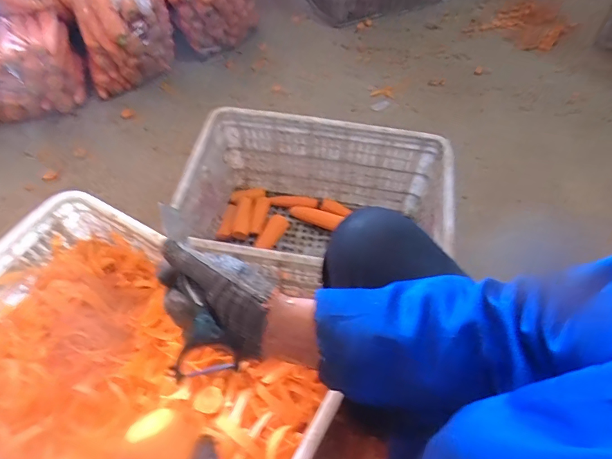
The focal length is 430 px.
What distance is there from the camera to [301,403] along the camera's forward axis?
638 millimetres

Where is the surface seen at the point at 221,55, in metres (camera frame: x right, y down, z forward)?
(-0.300, -0.615, 1.538)

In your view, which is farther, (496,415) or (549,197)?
(549,197)

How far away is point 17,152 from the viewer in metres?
1.372

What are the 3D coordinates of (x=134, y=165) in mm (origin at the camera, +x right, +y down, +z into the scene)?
(-528, -198, 1333)

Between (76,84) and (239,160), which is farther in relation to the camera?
(76,84)

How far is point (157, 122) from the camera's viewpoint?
143.3cm

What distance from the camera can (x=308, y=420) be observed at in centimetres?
63.3

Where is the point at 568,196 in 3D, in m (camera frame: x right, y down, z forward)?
(0.759, -0.095, 1.260)

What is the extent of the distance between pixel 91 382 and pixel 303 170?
0.659m

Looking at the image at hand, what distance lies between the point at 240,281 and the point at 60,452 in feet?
1.517

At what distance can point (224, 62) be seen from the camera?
154.5 centimetres

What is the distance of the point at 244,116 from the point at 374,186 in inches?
14.27

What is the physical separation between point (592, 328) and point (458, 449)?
133 millimetres

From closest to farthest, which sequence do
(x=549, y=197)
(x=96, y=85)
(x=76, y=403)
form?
(x=76, y=403) < (x=549, y=197) < (x=96, y=85)

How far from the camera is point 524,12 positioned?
68.52 inches

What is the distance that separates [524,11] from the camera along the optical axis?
5.752ft

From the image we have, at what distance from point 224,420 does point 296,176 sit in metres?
0.649

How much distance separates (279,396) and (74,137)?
1.214 m

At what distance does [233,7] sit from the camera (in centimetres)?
147.9

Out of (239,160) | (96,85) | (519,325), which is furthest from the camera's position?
(96,85)

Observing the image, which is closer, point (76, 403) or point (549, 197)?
point (76, 403)

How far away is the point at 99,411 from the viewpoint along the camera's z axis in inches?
26.16
